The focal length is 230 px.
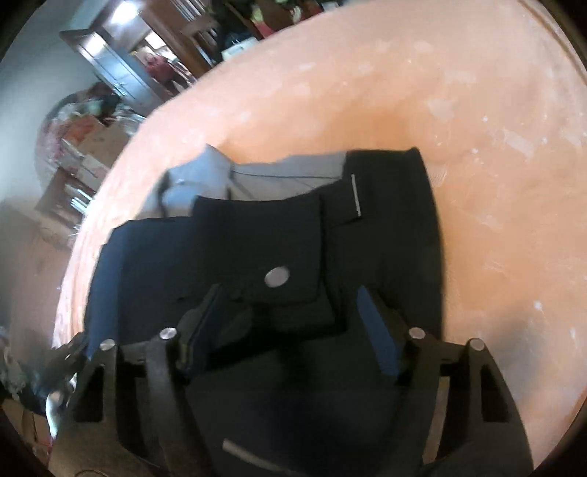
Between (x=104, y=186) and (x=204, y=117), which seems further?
(x=104, y=186)

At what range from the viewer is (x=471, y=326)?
0.356 feet

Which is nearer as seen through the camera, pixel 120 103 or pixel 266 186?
pixel 266 186

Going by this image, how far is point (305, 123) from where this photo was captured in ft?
0.869

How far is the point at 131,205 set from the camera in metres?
0.386

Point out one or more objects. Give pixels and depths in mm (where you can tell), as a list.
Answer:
- dark shorts (385, 228): 147 mm
- silver snap button (277, 276)
- grey garment (264, 176)

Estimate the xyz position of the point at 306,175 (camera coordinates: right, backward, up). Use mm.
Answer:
(11, -186, 57)

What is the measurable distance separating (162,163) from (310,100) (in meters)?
0.320

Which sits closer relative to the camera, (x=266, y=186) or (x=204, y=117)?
(x=266, y=186)

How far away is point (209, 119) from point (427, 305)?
483mm

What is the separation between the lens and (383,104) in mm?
220

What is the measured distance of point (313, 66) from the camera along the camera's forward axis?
1.109ft

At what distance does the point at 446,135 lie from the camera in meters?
0.166

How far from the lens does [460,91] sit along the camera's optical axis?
0.170 metres

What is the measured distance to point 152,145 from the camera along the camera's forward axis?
53.3 cm

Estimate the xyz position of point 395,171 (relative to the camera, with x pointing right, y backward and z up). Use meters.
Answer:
(0.079, -0.159, 0.056)

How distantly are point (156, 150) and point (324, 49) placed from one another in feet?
1.531

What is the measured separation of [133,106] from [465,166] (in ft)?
8.026
